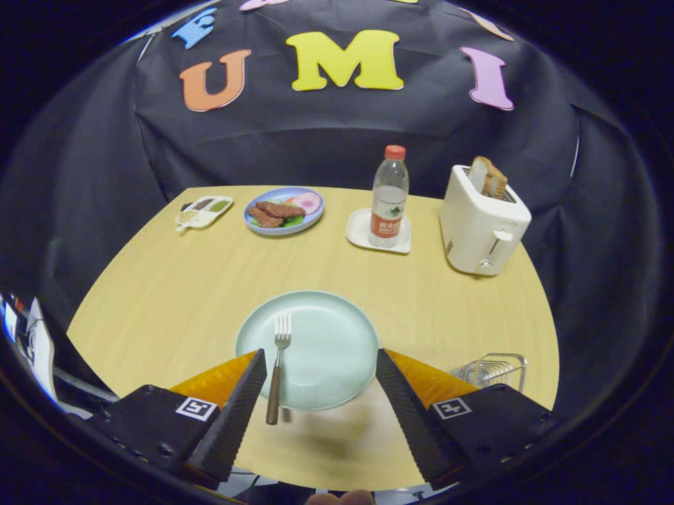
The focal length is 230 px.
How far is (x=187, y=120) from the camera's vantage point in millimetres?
587

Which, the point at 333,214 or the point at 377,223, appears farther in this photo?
the point at 333,214

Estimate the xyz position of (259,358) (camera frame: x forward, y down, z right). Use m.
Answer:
(0.122, 0.077, -0.048)

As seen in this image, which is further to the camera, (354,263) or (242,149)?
(242,149)

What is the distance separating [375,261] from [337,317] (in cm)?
15.6

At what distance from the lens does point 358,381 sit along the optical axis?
0.247m

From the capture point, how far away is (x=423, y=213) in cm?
57.3

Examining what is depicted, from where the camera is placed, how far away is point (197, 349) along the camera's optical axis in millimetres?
275

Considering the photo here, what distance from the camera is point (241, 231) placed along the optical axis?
0.524 meters

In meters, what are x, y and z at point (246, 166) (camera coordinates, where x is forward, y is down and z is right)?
(0.741, -0.372, -0.335)

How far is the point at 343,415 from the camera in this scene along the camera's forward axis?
0.210 m

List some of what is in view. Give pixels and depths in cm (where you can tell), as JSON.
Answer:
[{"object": "plate", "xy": [325, 337], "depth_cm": 30.5}, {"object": "bottle", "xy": [389, 196], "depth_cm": 36.5}, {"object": "wire cutlery holder", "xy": [493, 370]}, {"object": "wooden bench", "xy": [177, 294], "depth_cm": 36.1}, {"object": "fork", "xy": [277, 368], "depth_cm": 25.0}, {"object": "table", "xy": [206, 280], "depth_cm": 39.4}]

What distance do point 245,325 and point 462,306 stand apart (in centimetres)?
35.6

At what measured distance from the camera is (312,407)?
8.48 inches

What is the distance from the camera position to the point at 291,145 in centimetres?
67.2

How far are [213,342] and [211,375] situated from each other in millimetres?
253

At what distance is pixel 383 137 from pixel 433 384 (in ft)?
2.381

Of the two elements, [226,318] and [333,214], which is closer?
[226,318]
